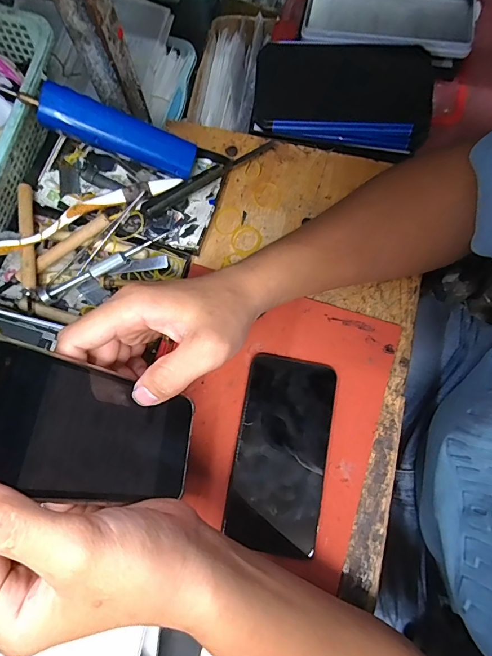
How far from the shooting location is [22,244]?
342 mm

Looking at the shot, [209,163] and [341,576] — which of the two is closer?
[341,576]

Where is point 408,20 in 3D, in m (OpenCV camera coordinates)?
(0.178, -0.338, 0.430)

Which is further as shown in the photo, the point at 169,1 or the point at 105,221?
the point at 169,1

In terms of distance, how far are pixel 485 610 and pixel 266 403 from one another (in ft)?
0.754

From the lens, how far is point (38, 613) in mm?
178

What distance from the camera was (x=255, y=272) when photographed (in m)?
0.278

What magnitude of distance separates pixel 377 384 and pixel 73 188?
13.46 inches

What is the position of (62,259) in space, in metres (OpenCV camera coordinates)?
(-0.174, -0.065, 0.376)

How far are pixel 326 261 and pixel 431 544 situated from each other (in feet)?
1.070

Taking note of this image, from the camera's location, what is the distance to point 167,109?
1.709ft

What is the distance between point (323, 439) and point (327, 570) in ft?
0.340

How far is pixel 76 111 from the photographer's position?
32.6 cm

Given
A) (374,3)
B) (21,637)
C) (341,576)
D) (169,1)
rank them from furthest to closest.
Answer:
(169,1)
(374,3)
(341,576)
(21,637)

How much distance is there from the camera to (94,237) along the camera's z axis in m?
0.367

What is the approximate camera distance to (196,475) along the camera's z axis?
0.337 m

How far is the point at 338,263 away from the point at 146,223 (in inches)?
7.32

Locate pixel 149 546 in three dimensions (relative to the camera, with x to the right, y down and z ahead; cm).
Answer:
(-4.5, 10.3, 18.8)

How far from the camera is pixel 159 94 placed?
51.6 centimetres

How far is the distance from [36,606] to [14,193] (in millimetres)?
329

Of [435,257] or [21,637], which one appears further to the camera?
[435,257]

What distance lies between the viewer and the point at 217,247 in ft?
1.256

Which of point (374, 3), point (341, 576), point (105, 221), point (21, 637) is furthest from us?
point (374, 3)
